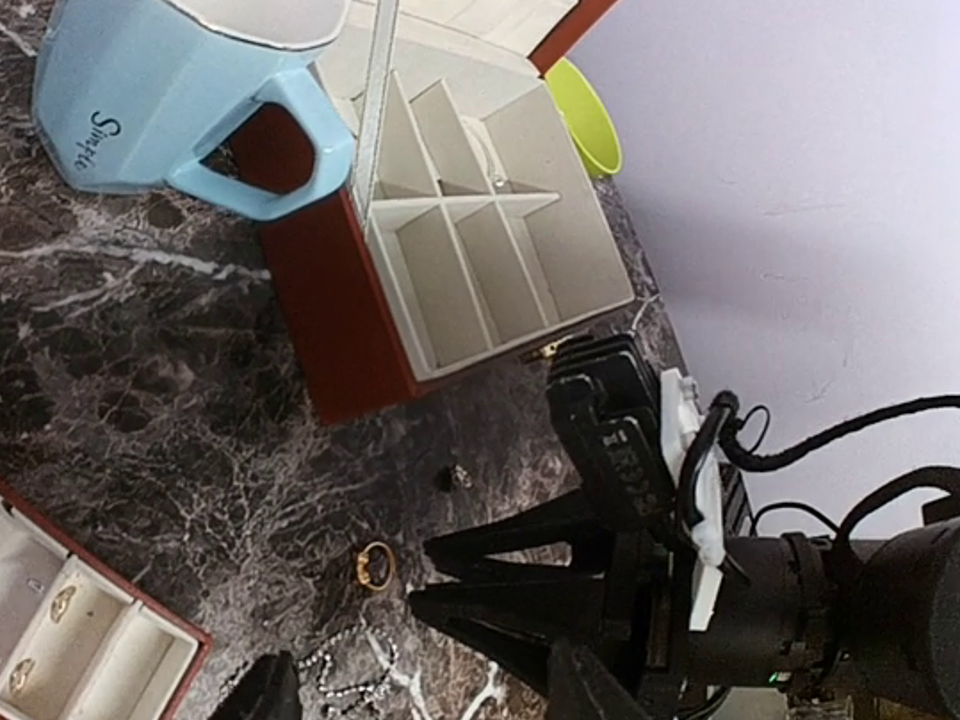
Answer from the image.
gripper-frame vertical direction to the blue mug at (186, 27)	Up.
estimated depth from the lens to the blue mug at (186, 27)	0.127 m.
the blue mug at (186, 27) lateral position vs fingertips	0.058 m to the left.
